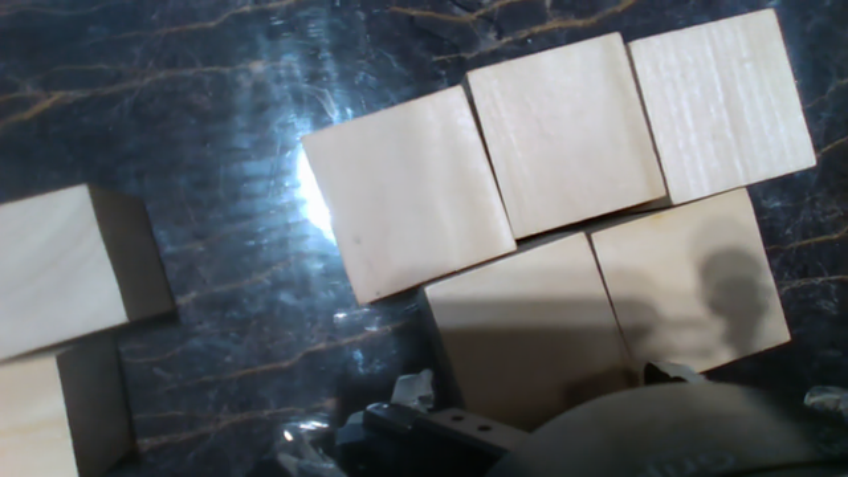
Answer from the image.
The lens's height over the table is 10.3 inches.
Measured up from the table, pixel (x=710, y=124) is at 2.2 inches.
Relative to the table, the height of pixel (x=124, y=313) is 2.0 inches.
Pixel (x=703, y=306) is 2.2 inches above the table.
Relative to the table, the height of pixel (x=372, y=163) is 2.3 inches.
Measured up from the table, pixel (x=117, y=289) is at 2.0 inches.
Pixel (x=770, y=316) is 2.2 inches above the table.
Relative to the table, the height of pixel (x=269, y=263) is 0.0 inches.
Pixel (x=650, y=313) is 2.2 inches above the table.
